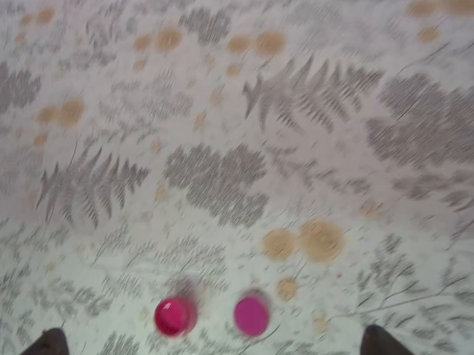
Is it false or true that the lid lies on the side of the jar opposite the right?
false

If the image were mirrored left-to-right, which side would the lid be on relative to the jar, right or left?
left

